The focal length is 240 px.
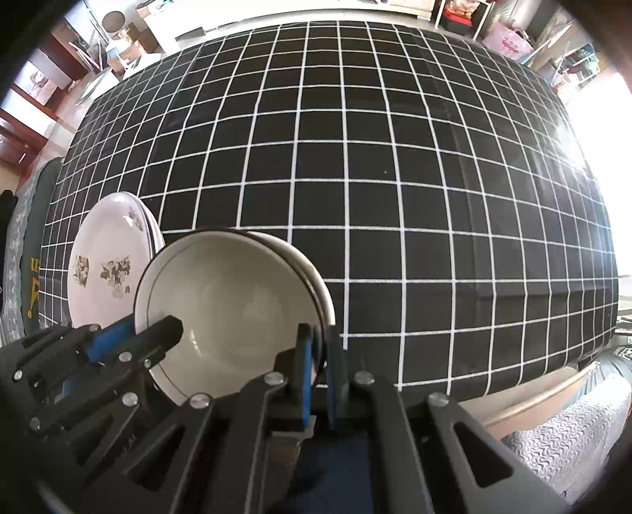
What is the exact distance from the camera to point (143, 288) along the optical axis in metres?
0.108

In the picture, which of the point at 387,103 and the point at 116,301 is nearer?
the point at 116,301

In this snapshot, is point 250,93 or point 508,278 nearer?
point 508,278

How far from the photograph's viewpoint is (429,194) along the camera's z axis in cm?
20.4

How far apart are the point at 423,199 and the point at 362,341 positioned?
141mm

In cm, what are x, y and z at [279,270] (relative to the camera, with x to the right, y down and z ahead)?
(-2.0, 0.1, 12.7)

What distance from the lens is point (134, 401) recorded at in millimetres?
60

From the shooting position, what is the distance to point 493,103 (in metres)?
0.215

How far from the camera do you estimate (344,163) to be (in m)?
0.212

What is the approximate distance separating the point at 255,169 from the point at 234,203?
4.0 cm

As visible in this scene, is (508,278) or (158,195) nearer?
(508,278)

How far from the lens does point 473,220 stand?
19.9cm

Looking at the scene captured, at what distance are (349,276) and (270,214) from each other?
0.089 m

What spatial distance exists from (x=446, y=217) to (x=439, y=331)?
105 mm

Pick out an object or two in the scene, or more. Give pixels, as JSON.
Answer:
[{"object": "pale knitted cloth", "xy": [565, 427]}]

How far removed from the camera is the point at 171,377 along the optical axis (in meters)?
0.114

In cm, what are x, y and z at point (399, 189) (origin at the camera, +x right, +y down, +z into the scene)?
(7.6, -7.3, 20.6)

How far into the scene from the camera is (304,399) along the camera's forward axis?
0.074 metres
